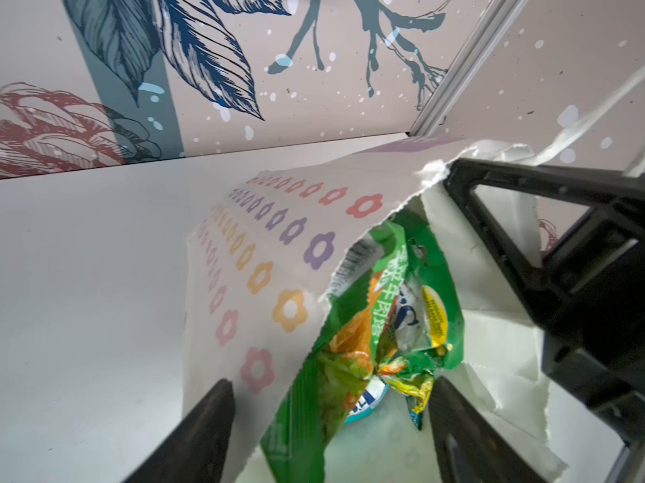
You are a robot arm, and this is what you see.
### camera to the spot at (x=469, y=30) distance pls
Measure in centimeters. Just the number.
52.5

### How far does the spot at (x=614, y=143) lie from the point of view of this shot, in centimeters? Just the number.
40.8

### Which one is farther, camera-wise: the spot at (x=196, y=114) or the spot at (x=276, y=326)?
spot at (x=196, y=114)

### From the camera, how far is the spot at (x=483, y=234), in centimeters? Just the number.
13.2

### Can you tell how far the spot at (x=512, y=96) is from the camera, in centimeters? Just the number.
51.9

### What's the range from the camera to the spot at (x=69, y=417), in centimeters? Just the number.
28.4

